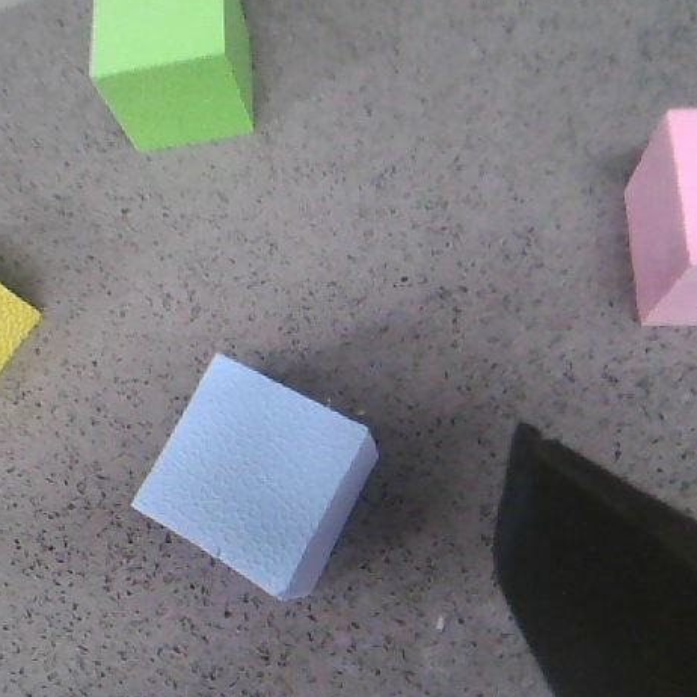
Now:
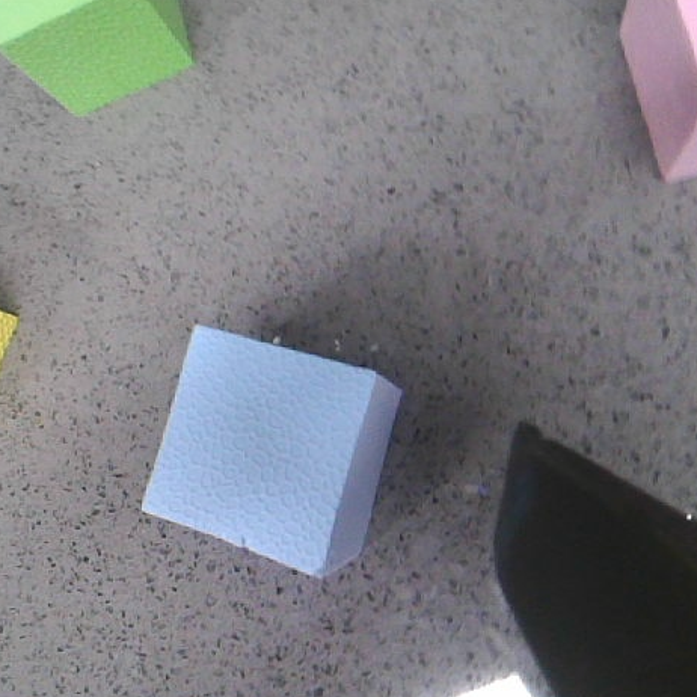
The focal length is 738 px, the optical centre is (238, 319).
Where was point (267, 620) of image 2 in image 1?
[210, 640]
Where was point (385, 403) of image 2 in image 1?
[367, 460]
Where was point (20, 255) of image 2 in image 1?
[57, 259]
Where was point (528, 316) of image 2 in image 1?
[503, 414]
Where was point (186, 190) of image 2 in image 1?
[222, 237]
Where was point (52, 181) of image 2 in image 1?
[101, 201]
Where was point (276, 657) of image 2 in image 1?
[210, 675]
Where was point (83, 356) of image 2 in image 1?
[94, 362]
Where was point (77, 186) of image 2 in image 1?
[124, 211]
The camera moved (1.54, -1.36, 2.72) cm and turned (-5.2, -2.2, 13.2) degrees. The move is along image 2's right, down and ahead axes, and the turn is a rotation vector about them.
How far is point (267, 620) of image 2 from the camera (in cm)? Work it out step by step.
In image 1: (210, 640)
Lens distortion: small
Corrected for the turn = (210, 640) rotated by (5.2, 2.2, -13.2) degrees = (303, 559)
Shift in y = 559 - 620 = -61 px
Pixels from centre = 559 - 319 = 240 px
Depth = (focal length · move down - pixels from centre · move ahead) / shift = (738 · (-1.36) - 240 · 2.72) / (-61) = (-1003.68 - 652.8) / (-61) = -1656.48 / (-61) = 27.2 cm
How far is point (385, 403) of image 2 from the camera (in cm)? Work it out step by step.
In image 1: (367, 460)
Lens distortion: small
Corrected for the turn = (367, 460) rotated by (5.2, 2.2, -13.2) degrees = (416, 357)
Shift in y = 357 - 403 = -46 px
Pixels from centre = 357 - 319 = 38 px
Depth = (focal length · move down - pixels from centre · move ahead) / shift = (738 · (-1.36) - 38 · 2.72) / (-46) = (-1003.68 - 103.36) / (-46) = -1107.04 / (-46) = 24.1 cm
